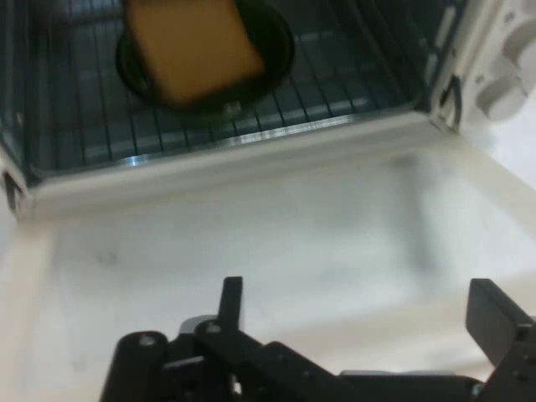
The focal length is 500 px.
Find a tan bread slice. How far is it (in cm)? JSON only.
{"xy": [196, 48], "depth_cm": 46.7}
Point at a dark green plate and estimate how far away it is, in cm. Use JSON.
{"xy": [269, 31], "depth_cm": 48.3}
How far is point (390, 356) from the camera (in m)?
0.421
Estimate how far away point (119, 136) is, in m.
0.497
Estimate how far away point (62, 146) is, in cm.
49.3
